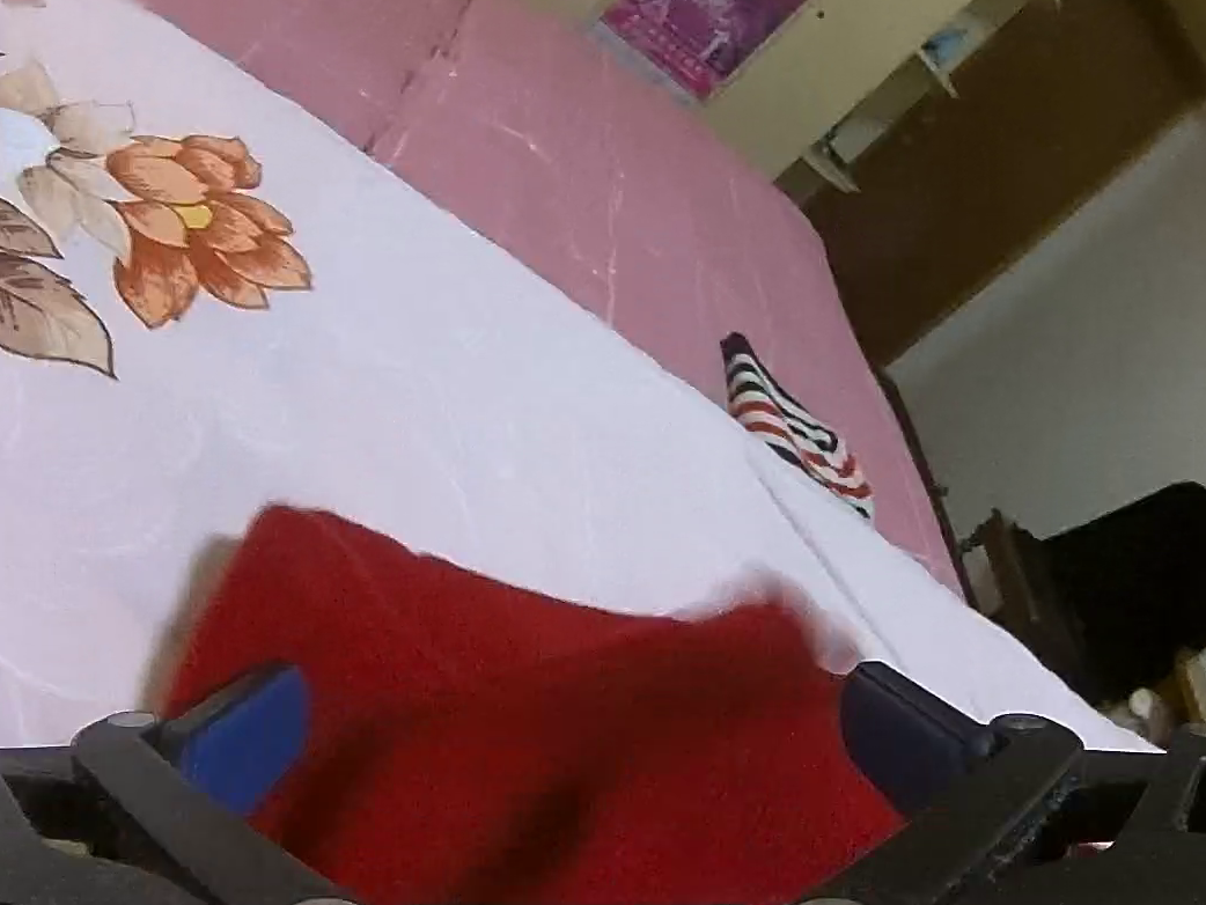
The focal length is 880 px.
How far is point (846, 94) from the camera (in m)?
2.349
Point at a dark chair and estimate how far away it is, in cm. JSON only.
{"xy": [1147, 579], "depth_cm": 213.2}
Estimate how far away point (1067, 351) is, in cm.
292.5
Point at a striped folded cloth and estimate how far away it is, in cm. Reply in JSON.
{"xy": [794, 422], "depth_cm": 106.9}
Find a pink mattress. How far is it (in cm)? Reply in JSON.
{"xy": [580, 151], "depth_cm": 116.9}
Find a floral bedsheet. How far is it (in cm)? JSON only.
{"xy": [1, 405], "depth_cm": 15.1}
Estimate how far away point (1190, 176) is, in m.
2.612
